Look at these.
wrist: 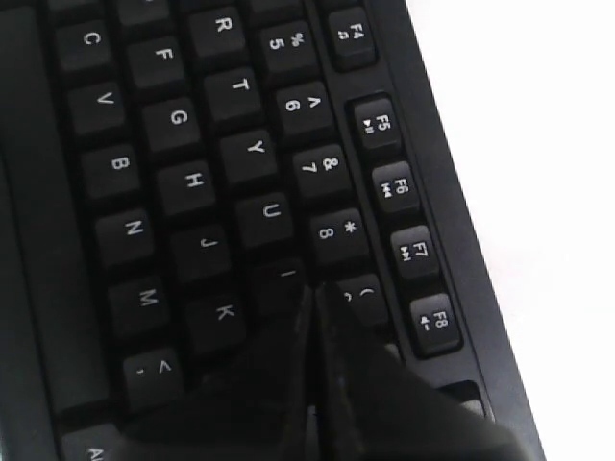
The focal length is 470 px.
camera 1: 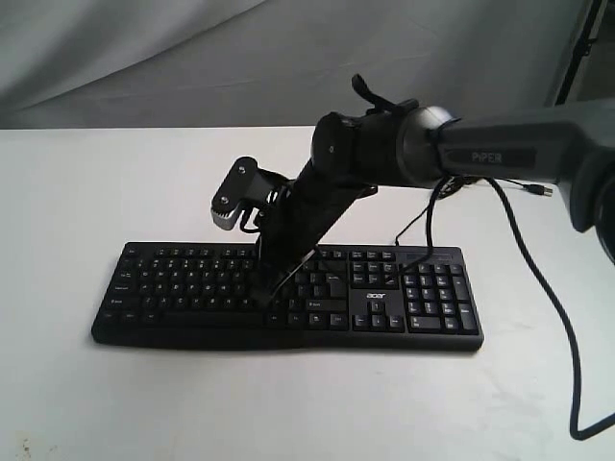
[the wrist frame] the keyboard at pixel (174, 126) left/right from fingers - left: 38 mm
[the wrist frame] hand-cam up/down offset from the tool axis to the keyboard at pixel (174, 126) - up: 49 mm
